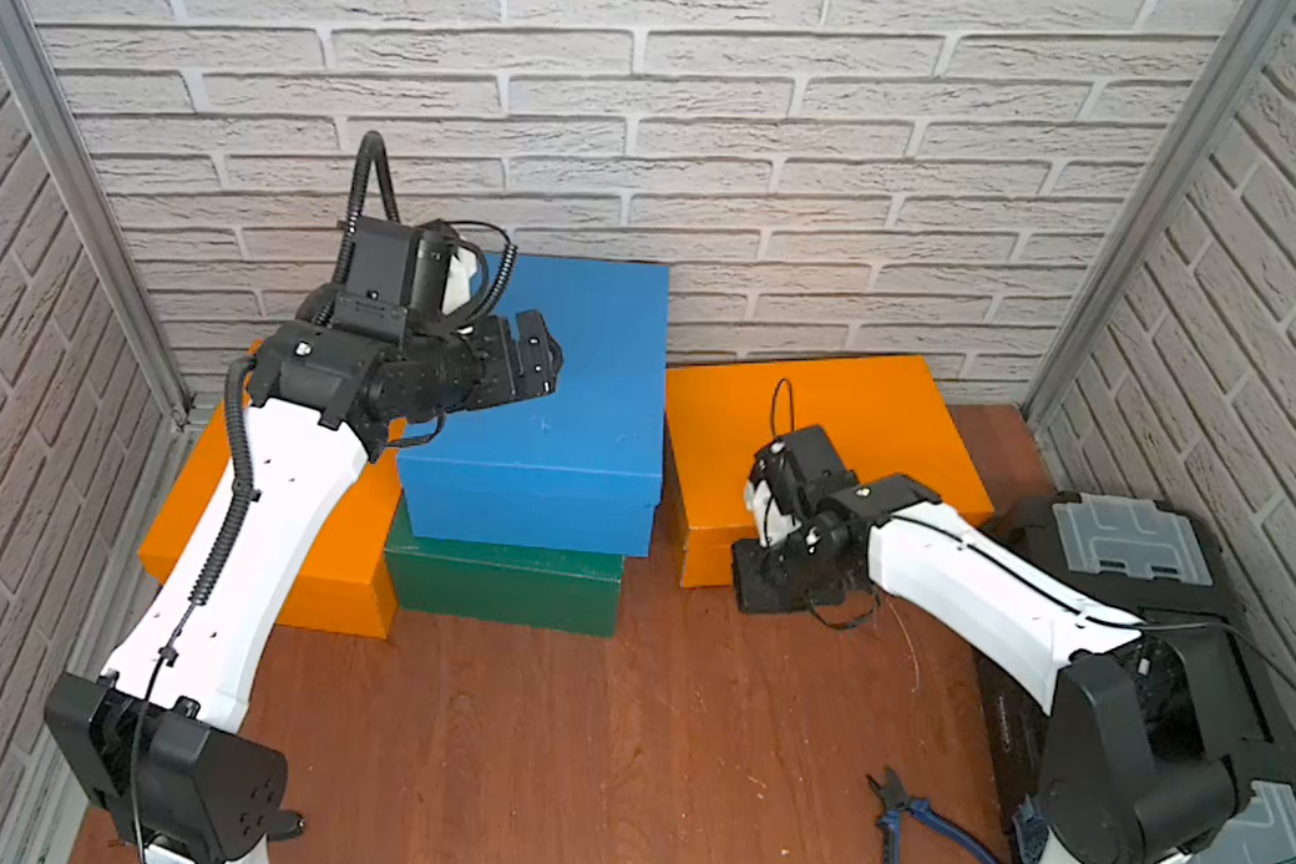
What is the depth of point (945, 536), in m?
0.619
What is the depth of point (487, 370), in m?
0.687
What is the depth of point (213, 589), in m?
0.472
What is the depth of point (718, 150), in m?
0.995
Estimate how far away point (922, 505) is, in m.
0.656
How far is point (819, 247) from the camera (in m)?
1.093
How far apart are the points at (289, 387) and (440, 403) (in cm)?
13.1
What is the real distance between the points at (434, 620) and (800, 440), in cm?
47.1
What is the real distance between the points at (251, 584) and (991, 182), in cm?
94.3
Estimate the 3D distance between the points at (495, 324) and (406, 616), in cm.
45.1
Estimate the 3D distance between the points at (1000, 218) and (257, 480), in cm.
94.0
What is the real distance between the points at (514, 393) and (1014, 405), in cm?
87.9
